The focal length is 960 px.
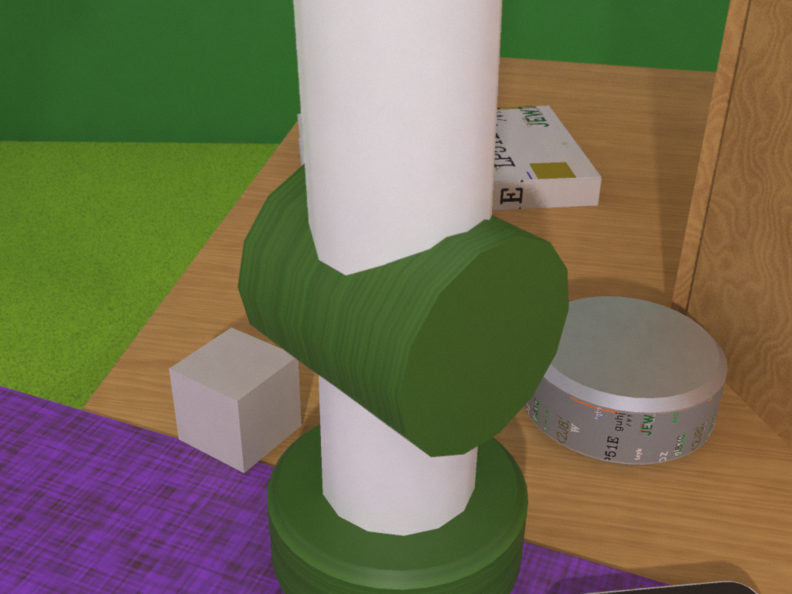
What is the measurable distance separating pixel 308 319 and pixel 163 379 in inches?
7.47

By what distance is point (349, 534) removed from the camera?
31.1 cm

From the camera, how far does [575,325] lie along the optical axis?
0.422 metres

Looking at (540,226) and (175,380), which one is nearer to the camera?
(175,380)

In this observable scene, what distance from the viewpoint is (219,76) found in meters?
2.642

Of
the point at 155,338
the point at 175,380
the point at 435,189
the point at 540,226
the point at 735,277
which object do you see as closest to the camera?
the point at 435,189

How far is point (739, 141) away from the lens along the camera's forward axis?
0.409 metres

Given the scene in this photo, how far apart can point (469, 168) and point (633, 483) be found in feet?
0.628

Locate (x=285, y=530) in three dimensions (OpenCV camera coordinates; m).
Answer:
(-0.036, 0.077, 0.315)

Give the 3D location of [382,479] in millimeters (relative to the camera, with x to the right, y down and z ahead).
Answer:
(-4, 57, 300)

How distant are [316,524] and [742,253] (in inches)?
8.92

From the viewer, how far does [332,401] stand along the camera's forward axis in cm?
29.5

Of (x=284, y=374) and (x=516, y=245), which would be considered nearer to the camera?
(x=516, y=245)

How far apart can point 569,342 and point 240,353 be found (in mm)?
140

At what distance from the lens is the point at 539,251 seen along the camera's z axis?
26.8 cm

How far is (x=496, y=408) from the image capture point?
286 millimetres

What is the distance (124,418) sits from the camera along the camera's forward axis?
418 millimetres

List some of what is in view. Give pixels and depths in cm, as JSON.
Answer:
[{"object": "block", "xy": [237, 398], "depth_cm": 36.8}]
